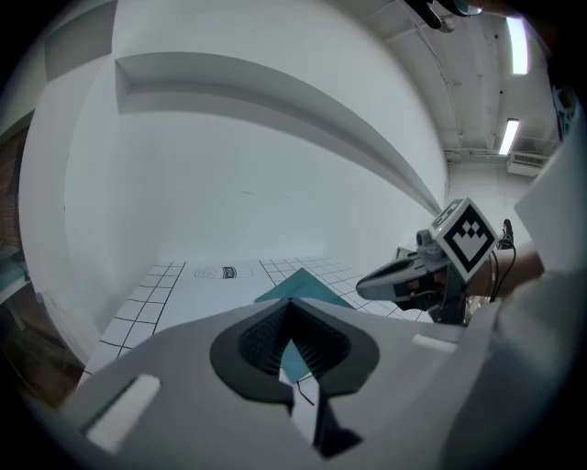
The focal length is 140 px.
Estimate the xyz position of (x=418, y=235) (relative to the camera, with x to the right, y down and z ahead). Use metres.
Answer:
(0.185, 0.004, 0.161)

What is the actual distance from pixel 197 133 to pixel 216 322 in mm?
601

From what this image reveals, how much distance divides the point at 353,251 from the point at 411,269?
0.818m

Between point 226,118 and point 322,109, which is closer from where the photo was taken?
point 226,118

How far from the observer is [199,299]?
0.941 feet

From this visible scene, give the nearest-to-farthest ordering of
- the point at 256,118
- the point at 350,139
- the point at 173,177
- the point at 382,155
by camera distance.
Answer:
the point at 173,177 < the point at 256,118 < the point at 350,139 < the point at 382,155

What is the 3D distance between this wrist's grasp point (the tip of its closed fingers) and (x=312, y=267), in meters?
0.489

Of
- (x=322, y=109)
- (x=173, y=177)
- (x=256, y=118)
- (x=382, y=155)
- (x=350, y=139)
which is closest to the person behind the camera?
(x=173, y=177)

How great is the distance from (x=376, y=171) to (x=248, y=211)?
95.3cm

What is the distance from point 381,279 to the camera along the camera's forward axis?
0.164 metres

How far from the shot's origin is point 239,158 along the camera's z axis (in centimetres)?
47.5

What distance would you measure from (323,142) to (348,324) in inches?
30.56

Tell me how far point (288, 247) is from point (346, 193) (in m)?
0.467

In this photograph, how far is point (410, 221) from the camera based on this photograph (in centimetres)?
141.5

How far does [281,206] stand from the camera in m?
0.595

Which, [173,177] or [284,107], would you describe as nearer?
[173,177]

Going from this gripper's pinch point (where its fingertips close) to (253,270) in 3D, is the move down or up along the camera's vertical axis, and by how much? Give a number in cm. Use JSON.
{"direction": "down", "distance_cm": 8.5}

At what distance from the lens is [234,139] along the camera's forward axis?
0.448 metres

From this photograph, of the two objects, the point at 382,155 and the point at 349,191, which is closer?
the point at 349,191

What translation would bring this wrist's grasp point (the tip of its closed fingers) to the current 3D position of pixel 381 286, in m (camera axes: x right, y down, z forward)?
(0.110, 0.018, 0.049)

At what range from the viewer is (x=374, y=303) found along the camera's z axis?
35.4cm

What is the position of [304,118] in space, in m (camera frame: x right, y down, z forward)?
(0.058, -0.550, 0.555)

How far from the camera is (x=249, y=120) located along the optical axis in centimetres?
45.2

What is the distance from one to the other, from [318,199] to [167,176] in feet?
2.142

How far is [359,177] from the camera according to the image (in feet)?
2.627

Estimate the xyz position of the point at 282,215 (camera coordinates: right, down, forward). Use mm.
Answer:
(-40, -78, 607)

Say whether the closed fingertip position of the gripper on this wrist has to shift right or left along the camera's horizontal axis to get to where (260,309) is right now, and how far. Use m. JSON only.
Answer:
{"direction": "left", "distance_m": 0.028}
